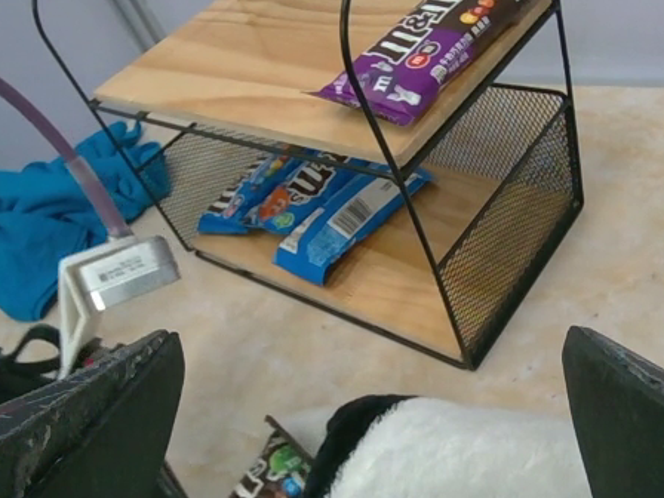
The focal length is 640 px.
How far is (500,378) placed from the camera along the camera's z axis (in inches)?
15.04

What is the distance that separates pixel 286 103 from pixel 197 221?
0.280 metres

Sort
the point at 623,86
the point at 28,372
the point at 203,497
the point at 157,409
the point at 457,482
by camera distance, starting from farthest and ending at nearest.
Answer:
1. the point at 623,86
2. the point at 203,497
3. the point at 28,372
4. the point at 457,482
5. the point at 157,409

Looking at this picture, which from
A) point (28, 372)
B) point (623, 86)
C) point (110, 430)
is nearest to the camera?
point (110, 430)

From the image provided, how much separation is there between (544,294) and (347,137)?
0.185m

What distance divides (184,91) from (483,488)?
0.327m

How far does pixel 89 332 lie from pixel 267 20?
0.263 m

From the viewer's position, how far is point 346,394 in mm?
417

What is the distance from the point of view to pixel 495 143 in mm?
478

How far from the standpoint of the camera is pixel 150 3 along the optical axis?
2.821 ft

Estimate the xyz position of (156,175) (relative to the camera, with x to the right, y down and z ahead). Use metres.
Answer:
(-0.178, -0.075, 0.676)

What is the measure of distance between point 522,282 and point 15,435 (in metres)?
0.369

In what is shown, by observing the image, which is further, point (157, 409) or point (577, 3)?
point (577, 3)

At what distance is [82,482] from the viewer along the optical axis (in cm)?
10.1

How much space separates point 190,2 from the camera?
0.815 meters

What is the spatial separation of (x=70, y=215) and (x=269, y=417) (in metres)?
0.329

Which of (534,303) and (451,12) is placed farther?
(534,303)

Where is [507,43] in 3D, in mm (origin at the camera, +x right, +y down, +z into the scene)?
(91, -106, 325)

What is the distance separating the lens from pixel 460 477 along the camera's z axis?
0.186 m

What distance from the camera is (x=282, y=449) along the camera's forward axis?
13.55 inches

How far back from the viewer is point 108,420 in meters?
0.111

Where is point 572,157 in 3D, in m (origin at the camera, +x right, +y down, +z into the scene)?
(0.166, -0.063, 0.427)

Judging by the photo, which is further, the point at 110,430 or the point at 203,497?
the point at 203,497
